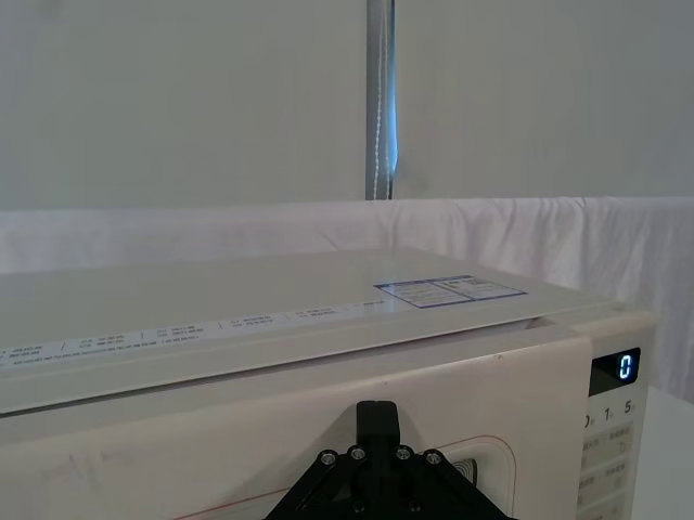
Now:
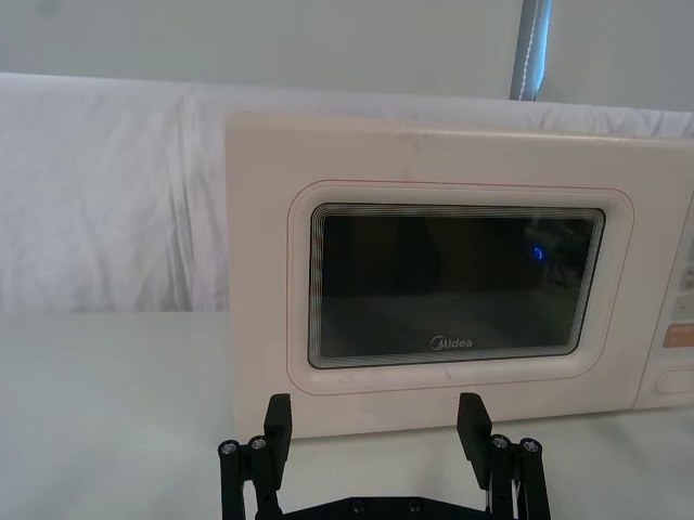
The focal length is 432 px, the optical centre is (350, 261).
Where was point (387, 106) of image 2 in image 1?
[204, 224]
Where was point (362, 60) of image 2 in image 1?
[190, 151]
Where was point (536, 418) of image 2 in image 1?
out of view
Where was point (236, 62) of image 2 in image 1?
[15, 160]
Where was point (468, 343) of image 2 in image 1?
out of view
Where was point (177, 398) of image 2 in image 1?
out of view
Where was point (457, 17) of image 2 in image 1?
[297, 101]
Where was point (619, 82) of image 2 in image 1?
[471, 160]
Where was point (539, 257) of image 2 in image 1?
out of view
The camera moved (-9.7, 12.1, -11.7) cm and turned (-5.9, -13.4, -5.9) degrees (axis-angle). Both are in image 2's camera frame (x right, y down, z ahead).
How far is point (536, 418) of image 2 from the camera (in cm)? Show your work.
Same point in image 1: out of view, so can't triangulate
Estimated depth ≈ 38.4 cm
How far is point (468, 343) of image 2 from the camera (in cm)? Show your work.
Same point in image 1: out of view, so can't triangulate
Estimated depth ≈ 34.2 cm
